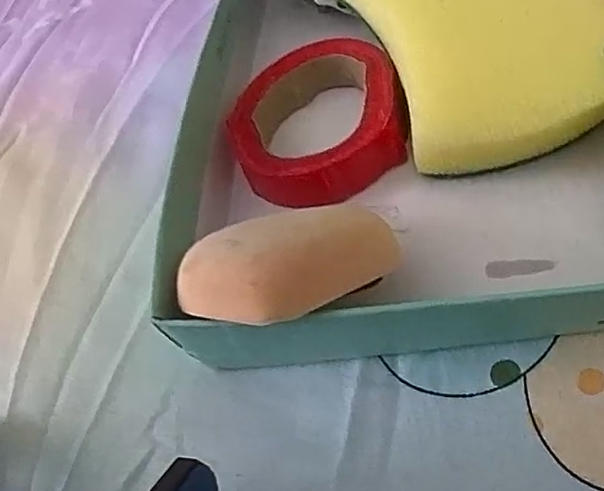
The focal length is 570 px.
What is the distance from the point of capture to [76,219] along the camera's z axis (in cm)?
19.2

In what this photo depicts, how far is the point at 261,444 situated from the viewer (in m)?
0.135

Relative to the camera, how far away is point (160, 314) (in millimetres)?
128

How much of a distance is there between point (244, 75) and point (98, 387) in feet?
0.387

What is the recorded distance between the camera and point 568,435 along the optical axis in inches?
4.53

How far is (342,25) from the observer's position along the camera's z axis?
210 millimetres

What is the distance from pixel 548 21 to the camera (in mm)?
133

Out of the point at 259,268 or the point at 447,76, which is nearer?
the point at 259,268

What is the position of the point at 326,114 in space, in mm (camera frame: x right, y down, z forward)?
(7, -43, 185)

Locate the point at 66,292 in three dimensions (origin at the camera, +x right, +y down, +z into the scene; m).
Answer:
(-0.079, 0.013, 0.176)

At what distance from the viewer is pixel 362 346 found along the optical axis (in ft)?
0.431

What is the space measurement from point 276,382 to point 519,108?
0.093 metres

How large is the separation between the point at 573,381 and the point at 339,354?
58mm

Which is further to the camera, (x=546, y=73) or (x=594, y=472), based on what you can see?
(x=546, y=73)

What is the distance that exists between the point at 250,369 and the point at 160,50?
15.4 cm

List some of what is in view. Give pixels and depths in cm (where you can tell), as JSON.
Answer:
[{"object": "peach foam bar", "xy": [290, 264], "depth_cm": 11.1}, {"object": "red tape ring", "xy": [313, 122]}, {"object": "curved yellow foam sponge", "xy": [467, 17], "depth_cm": 13.8}, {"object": "shallow teal cardboard tray", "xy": [345, 334], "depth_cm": 12.5}]

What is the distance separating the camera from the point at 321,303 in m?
0.114

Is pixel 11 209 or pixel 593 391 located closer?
pixel 593 391
